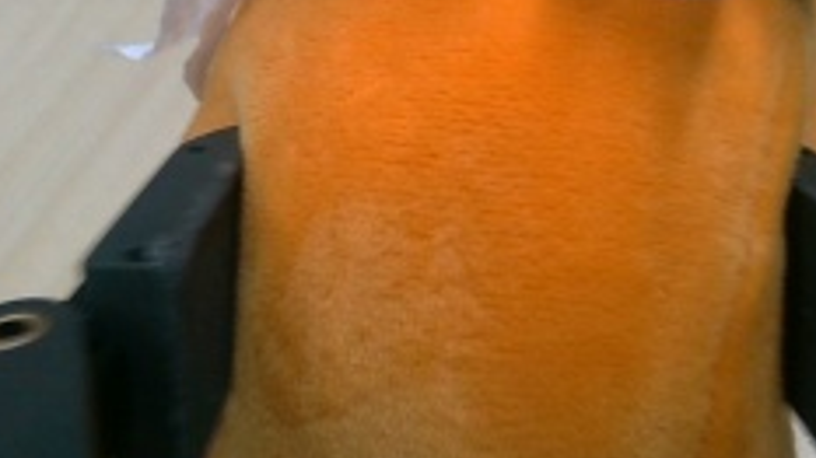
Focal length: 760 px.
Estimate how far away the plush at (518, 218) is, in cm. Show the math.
Physical size ~ 5.5 cm
Opposite edges: (245, 200), (783, 236)
Size in the image = sqrt((783 - 245)**2 + (236 - 200)**2) = 539 px
Depth = focal length * physical size / size in the image = 760 * 5.5 / 539 = 7.8 cm
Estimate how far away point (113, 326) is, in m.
0.06
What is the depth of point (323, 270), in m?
0.07
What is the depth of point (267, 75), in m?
0.08
